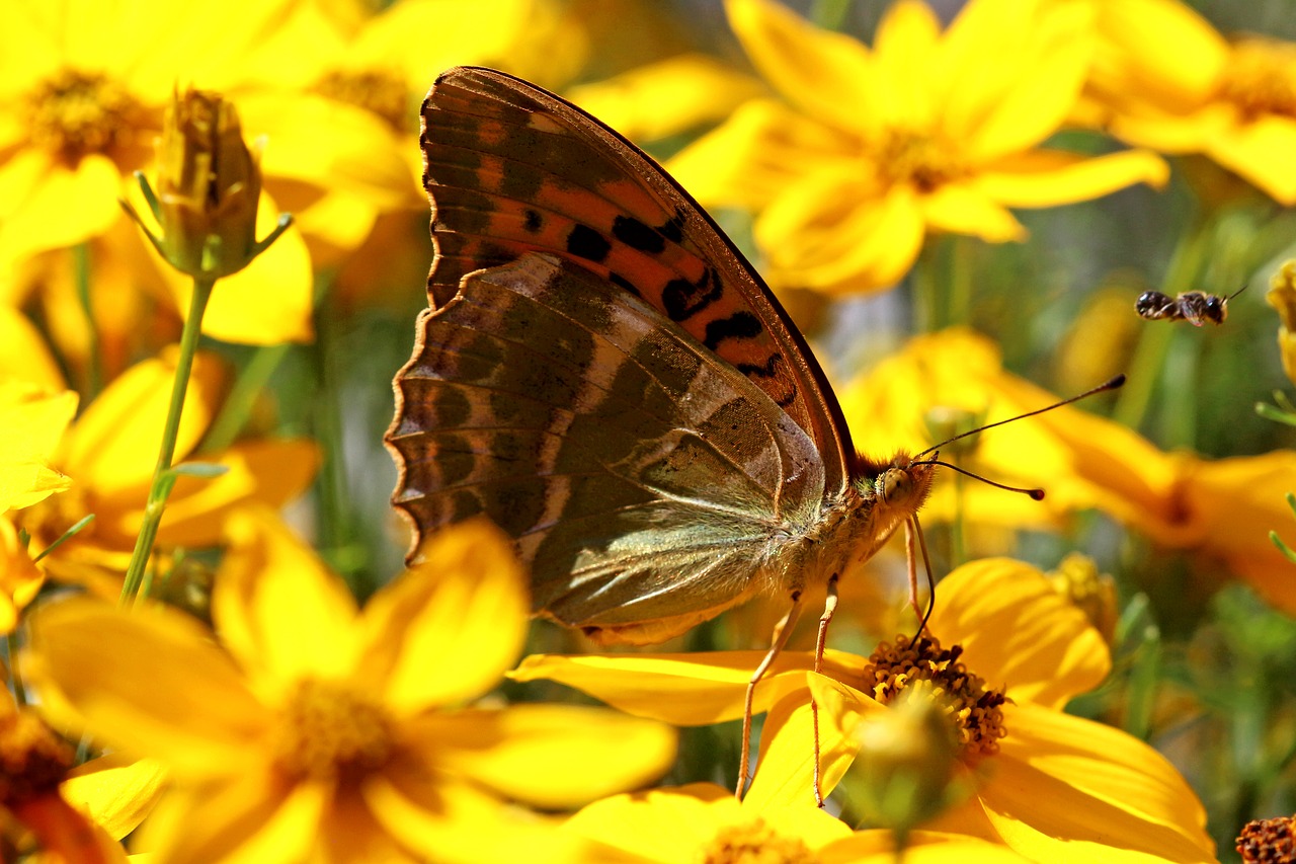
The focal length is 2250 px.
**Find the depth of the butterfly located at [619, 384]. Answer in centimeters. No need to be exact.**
Approx. 16cm

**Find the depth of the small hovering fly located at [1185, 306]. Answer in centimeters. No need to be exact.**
Approx. 15cm

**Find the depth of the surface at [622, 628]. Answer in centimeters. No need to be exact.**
Approx. 16cm

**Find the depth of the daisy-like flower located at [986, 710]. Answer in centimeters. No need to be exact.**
Approx. 14cm

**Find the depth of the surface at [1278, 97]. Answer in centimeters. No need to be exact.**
Approx. 19cm

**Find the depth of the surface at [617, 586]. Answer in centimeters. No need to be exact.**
Approx. 16cm

